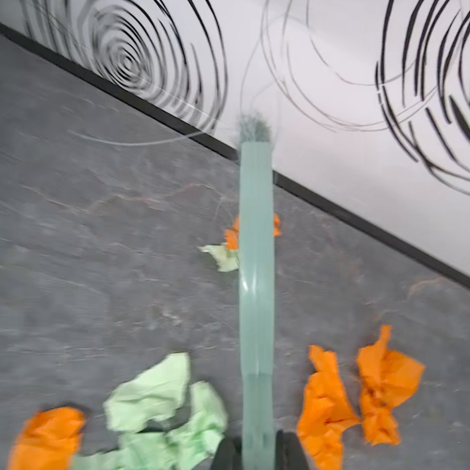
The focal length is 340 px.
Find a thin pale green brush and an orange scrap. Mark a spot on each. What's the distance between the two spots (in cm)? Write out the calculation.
Thin pale green brush: at (255, 130), depth ≈ 48.6 cm
Orange scrap: at (329, 416), depth ≈ 35.1 cm
Gap in the image plane ≈ 33.2 cm
Depth gap = 48.6 - 35.1 = 13.5 cm
Distance = sqrt(gap in the image plane^2 + depth gap^2) = sqrt(33.2^2 + 13.5^2) = 35.8 cm
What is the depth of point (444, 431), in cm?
38.6
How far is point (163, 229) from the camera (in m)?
0.408
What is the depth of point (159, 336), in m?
0.354
